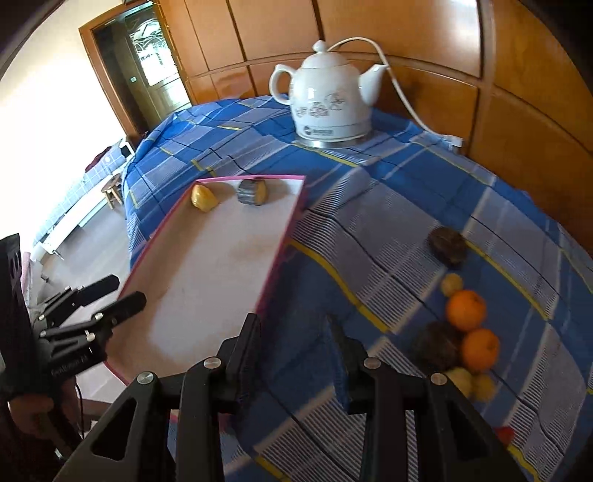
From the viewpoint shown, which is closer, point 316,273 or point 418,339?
point 418,339

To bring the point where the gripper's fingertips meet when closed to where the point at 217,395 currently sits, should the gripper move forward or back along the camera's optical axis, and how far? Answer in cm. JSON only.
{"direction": "back", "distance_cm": 6.6}

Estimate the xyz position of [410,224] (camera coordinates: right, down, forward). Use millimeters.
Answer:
(141, -42, 244)

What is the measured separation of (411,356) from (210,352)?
186 mm

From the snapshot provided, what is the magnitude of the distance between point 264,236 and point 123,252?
4.819 ft

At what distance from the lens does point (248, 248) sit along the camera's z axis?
0.264m

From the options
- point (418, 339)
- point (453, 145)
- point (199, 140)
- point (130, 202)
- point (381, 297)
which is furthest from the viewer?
point (199, 140)

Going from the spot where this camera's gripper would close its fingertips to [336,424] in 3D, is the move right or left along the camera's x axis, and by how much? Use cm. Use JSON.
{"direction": "right", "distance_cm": 3.5}

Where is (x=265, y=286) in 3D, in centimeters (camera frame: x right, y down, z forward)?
(-2.3, 2.4, 19.6)

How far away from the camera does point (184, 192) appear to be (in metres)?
0.319

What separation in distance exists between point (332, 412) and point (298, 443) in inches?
1.52

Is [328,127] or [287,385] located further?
[328,127]

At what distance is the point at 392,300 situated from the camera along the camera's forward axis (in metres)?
0.201

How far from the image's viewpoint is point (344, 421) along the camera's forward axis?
0.479 feet

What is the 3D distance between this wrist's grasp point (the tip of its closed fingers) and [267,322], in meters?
0.081

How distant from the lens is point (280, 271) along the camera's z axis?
0.761 feet

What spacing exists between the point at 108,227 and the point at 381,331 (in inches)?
84.15

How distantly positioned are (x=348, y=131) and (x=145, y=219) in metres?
0.377

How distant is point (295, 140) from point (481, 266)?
389 mm

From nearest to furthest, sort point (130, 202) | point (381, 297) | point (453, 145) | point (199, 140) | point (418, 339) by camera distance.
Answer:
point (418, 339) < point (381, 297) < point (453, 145) < point (130, 202) < point (199, 140)

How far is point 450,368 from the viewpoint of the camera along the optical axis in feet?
0.449

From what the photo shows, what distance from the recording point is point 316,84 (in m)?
0.287

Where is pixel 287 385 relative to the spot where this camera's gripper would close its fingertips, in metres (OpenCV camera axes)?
(-0.004, 0.066, 0.035)

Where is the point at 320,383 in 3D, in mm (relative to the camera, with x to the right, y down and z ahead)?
(24, 103, 168)

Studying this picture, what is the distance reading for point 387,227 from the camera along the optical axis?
24.7 centimetres

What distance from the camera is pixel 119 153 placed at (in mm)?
1486
